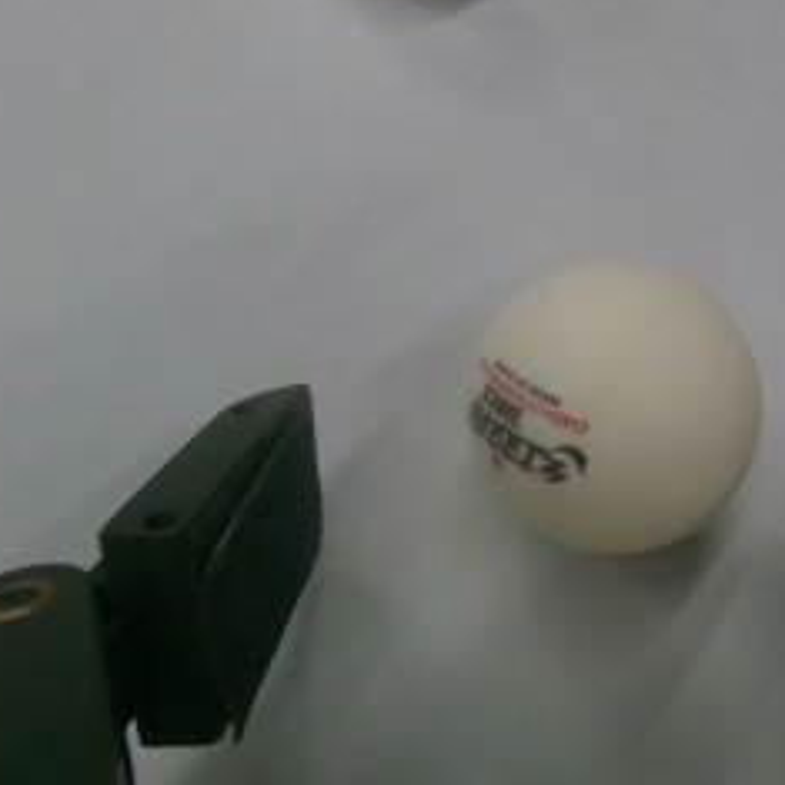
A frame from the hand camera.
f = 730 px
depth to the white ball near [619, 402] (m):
0.084
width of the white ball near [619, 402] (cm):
3.6
